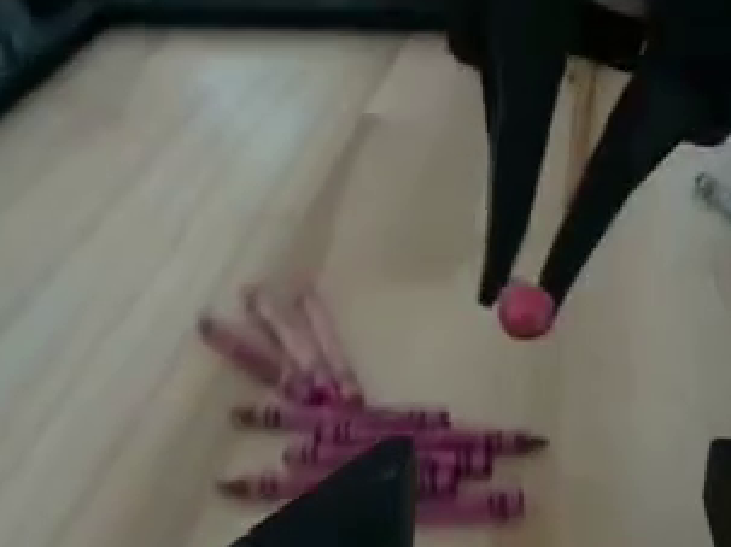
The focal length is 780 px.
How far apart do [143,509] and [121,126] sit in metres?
0.312

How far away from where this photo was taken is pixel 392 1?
0.607 metres

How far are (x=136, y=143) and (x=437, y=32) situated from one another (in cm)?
22.7

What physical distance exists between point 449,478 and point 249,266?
174 millimetres

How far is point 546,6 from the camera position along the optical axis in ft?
0.527

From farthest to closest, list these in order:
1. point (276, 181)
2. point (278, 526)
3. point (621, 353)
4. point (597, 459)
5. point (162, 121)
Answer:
point (162, 121), point (276, 181), point (621, 353), point (597, 459), point (278, 526)

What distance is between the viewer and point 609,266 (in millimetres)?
367

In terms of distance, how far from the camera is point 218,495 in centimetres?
30.4

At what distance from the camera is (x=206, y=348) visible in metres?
0.369

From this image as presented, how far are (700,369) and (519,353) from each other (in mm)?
77

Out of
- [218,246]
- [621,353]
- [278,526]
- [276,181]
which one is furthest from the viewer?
[276,181]

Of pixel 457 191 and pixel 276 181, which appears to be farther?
pixel 276 181

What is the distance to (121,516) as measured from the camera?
30.5 cm

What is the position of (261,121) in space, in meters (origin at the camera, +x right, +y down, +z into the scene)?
(-0.063, -0.095, 0.525)

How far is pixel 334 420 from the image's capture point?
316 mm

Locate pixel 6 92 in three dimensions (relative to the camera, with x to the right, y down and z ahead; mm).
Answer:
(-238, -120, 586)

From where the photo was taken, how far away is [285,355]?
1.170 ft

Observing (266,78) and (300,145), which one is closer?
(300,145)

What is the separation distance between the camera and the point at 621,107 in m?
0.160

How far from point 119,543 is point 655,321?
23.4 centimetres

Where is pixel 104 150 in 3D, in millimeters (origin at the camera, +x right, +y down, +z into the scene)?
(-158, -75, 524)

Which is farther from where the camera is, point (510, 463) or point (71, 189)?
point (71, 189)

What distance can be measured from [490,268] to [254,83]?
0.439 metres
